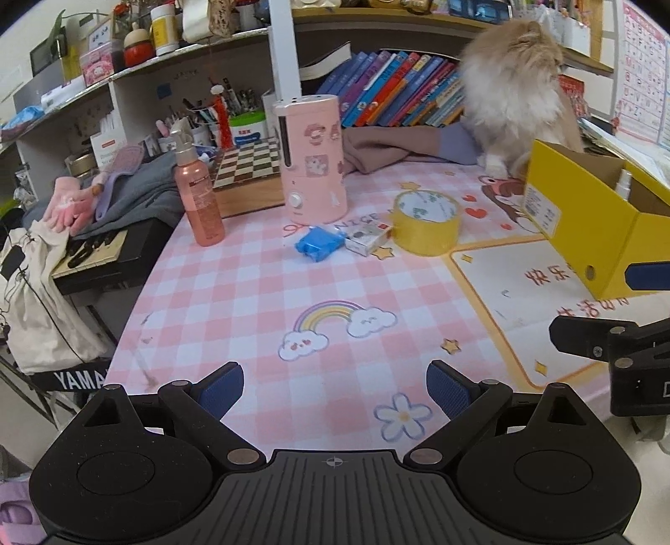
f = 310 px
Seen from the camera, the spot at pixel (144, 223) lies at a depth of 42.5 centimeters.
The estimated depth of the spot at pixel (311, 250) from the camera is 33.9 centimeters.
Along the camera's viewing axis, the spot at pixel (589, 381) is 20.0 centimeters out.
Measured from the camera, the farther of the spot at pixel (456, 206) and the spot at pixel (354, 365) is the spot at pixel (456, 206).
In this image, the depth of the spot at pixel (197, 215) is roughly 36.0 centimeters.
